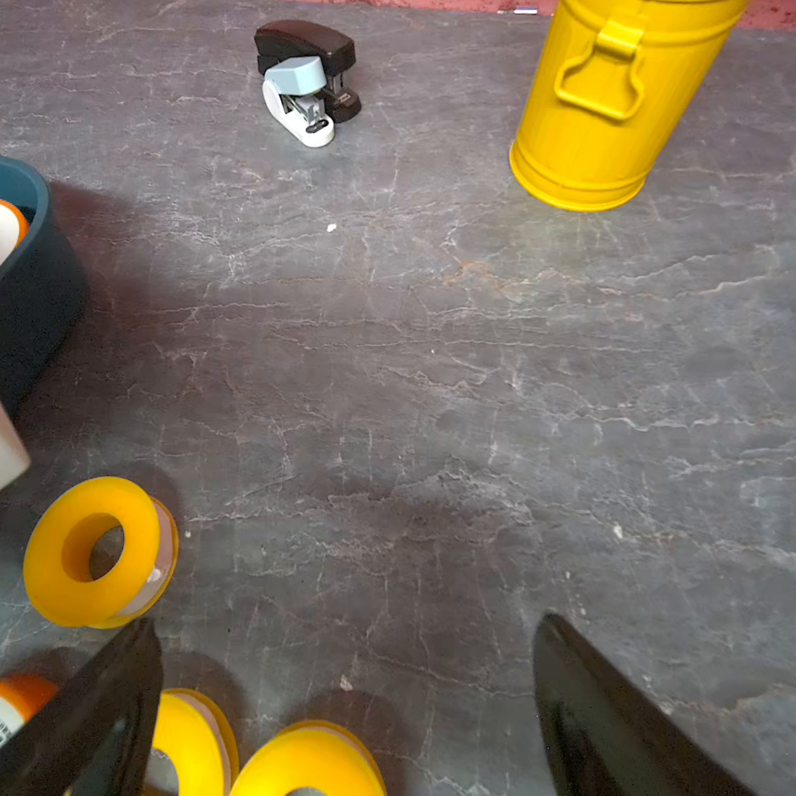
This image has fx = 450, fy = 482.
Input: For my lab report, what is the width of the orange-sided plastic tape roll at x=79, y=601?
Output: approx. 0.063 m
Input: distance from camera to the yellow tape roll at x=314, y=755?
Output: approx. 0.157 m
